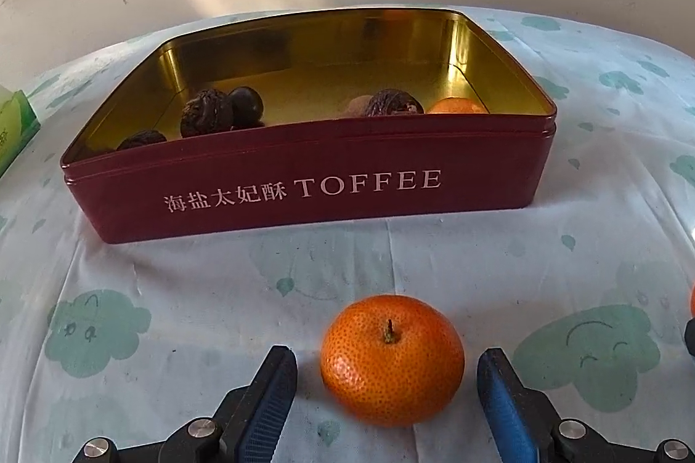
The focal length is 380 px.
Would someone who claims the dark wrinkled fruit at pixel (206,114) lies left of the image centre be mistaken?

No.

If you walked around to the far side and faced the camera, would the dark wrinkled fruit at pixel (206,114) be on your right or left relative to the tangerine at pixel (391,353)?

Right.

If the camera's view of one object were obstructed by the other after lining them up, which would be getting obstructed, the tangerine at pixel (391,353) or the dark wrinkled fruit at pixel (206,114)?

The dark wrinkled fruit.

